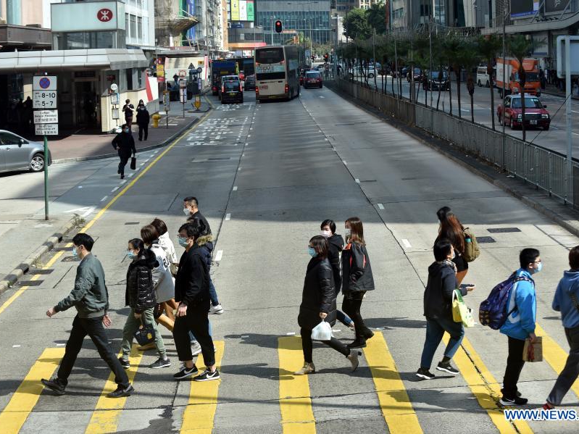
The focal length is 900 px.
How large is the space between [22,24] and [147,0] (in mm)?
24283

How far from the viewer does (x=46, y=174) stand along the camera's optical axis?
23.5 metres

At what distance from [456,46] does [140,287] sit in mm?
34873

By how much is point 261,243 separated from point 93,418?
33.1 ft

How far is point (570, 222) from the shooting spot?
19998mm

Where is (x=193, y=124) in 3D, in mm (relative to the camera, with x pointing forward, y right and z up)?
(56705, -6006, 5779)

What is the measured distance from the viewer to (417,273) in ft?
54.1

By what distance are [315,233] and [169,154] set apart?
19692 millimetres

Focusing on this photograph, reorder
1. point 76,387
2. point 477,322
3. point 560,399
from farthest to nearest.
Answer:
point 477,322 → point 76,387 → point 560,399

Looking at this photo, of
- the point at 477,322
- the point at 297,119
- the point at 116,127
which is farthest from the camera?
the point at 297,119

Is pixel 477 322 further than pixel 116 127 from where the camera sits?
No

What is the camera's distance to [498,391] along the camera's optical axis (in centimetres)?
1018

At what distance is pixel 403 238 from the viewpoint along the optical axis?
19.8m

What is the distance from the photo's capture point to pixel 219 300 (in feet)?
50.1

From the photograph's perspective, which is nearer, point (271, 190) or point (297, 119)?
point (271, 190)

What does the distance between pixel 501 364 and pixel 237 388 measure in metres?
3.28

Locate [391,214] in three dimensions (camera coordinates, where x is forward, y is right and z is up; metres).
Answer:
(22.96, 2.60, 0.07)

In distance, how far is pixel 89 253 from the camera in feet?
35.7

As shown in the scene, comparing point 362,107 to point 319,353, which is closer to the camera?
point 319,353

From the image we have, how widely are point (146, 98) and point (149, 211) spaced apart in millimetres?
38614

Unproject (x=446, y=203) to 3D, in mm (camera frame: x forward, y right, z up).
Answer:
(24254, 4227, 370)

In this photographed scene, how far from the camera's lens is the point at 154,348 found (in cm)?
1268

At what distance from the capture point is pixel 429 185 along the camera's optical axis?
27.6 m
